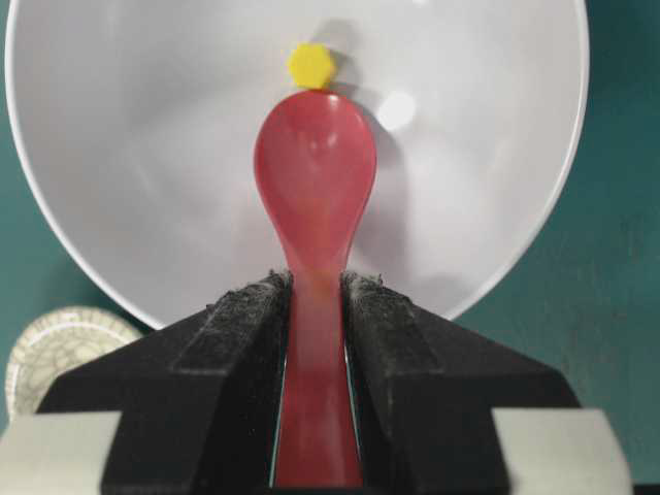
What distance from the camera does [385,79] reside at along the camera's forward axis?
214 millimetres

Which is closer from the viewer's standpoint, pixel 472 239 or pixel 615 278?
pixel 472 239

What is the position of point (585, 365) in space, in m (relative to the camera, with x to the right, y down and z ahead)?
(0.092, 0.039, 0.239)

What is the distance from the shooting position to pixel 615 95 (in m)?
0.220

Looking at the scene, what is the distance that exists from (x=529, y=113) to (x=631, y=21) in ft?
0.215

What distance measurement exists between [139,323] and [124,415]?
17.3 cm

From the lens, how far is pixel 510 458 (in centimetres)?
7.3

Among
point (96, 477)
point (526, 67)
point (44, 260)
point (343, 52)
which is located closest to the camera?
point (96, 477)

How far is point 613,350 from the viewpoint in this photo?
0.777 ft

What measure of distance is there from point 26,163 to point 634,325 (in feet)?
0.664

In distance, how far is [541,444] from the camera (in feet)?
0.243

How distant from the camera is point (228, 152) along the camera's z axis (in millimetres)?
219

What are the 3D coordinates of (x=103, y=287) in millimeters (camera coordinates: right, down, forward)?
(-61, 8, 184)

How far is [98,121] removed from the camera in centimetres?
19.8

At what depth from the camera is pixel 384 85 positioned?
0.215m

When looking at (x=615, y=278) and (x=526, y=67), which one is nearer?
(x=526, y=67)

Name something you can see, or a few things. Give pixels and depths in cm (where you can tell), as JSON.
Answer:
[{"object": "tiny yellow hexagonal prism block", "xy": [308, 64], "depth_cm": 20.4}, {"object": "glossy red-pink spoon", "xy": [316, 174]}, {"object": "white bowl", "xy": [124, 155], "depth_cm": 20.2}]

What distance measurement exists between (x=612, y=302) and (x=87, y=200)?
176mm
